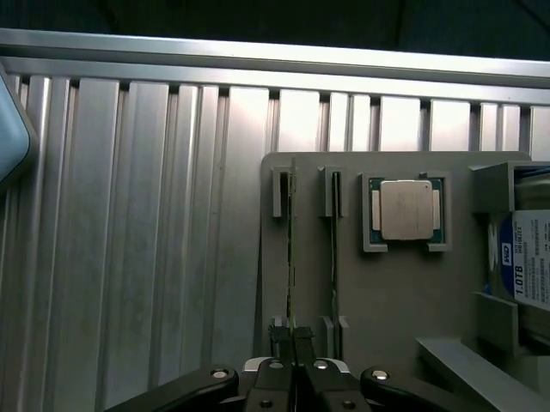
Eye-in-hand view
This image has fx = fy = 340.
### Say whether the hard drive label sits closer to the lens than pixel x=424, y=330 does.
yes

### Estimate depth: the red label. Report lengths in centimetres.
can't see any red label

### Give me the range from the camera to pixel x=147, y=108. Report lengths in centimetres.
26.6

